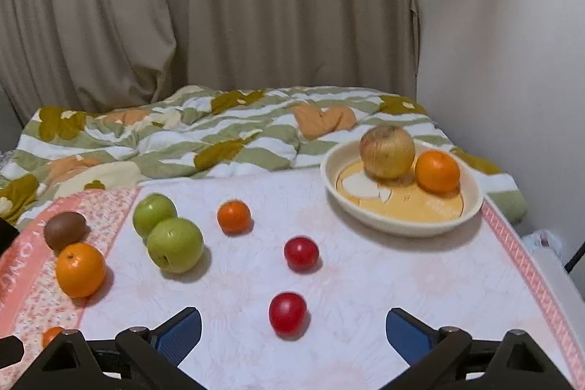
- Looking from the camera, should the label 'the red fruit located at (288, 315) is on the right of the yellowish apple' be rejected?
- Yes.
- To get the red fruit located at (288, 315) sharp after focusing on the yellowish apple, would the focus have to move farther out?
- No.
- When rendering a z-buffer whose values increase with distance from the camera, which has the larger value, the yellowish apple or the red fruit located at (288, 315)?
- The yellowish apple.
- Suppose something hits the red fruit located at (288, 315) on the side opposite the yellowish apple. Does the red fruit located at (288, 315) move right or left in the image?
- Right.
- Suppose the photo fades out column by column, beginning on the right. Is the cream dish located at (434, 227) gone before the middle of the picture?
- Yes.
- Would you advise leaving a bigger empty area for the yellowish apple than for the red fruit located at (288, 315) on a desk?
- Yes.
